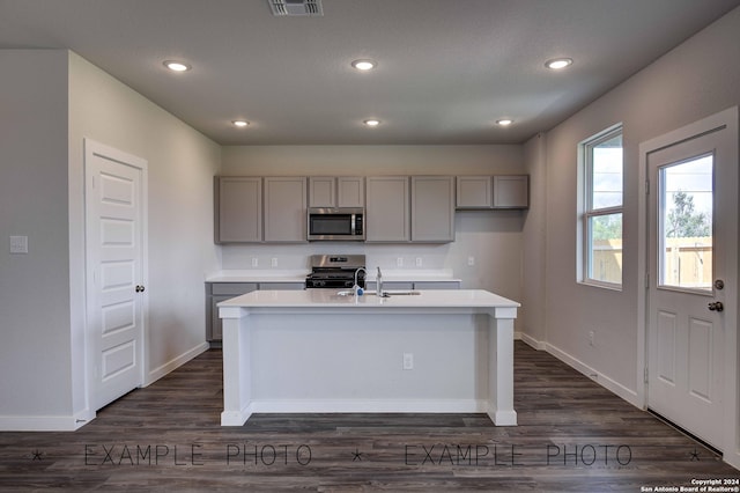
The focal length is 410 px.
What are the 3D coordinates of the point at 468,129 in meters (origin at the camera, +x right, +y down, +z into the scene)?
(1.17, -1.38, 4.86)

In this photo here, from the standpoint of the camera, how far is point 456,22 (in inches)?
98.9

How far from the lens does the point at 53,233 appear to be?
2.89 m

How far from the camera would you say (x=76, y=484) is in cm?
224

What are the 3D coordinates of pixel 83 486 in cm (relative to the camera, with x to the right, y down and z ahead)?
(-154, 129, 222)

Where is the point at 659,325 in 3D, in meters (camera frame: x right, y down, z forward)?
(2.14, 0.58, 3.04)

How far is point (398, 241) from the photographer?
537 cm

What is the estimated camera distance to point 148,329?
385cm

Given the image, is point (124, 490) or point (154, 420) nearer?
point (124, 490)

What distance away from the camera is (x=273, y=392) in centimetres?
317

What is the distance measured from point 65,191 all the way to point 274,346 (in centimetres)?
184

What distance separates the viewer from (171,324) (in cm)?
428

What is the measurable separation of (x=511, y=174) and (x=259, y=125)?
10.7 ft

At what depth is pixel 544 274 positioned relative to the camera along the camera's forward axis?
5.02 metres

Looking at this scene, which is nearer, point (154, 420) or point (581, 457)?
point (581, 457)

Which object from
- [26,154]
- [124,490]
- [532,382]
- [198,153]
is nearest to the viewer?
[124,490]

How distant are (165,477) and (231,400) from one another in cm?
68

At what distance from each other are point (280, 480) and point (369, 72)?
2.86 m

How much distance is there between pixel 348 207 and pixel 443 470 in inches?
139

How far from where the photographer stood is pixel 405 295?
10.9ft

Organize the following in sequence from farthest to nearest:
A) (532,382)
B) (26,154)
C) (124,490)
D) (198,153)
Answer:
(198,153), (532,382), (26,154), (124,490)

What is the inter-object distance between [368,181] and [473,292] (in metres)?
2.37

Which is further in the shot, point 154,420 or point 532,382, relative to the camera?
point 532,382
